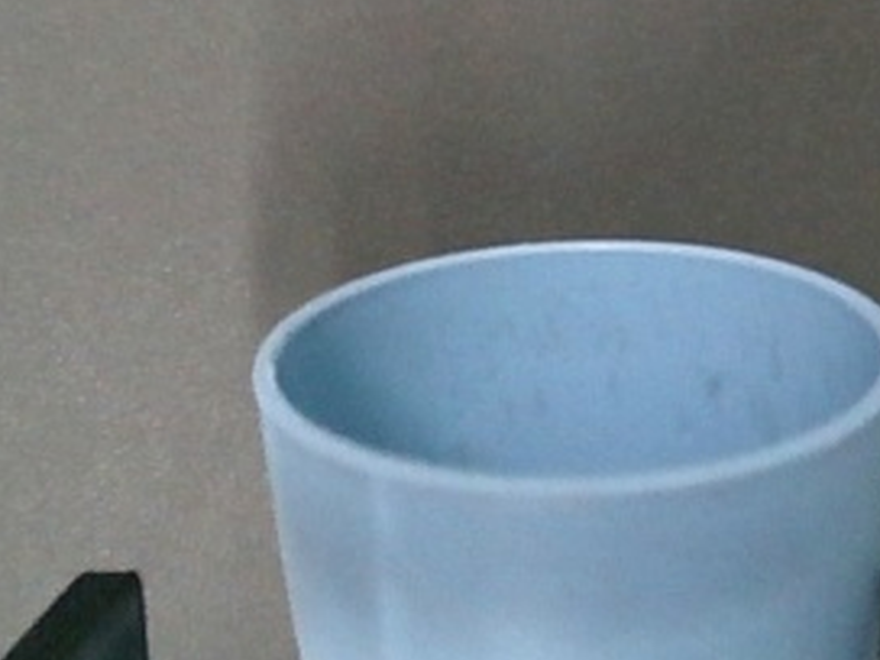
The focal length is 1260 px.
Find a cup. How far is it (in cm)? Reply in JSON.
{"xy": [668, 541], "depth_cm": 12.1}
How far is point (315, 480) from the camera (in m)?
0.129
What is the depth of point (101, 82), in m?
0.189
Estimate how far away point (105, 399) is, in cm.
19.5
